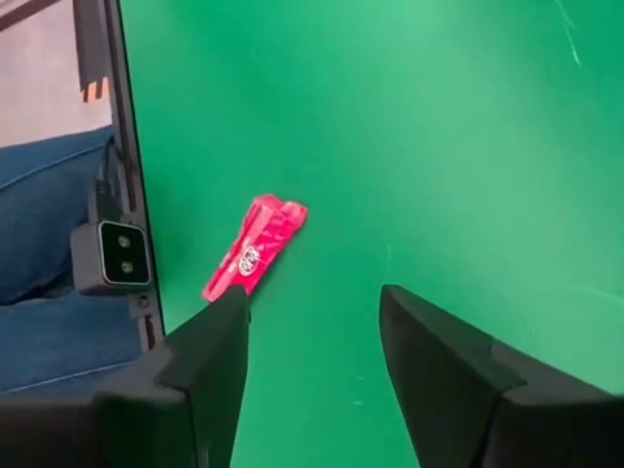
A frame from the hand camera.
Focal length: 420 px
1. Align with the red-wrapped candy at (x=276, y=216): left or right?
Left
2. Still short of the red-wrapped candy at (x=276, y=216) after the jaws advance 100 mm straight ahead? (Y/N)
Y
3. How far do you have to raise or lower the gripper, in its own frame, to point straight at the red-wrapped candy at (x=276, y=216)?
Down by 29 mm
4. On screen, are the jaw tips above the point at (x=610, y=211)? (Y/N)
N
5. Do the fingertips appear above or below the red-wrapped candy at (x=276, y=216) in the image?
Below
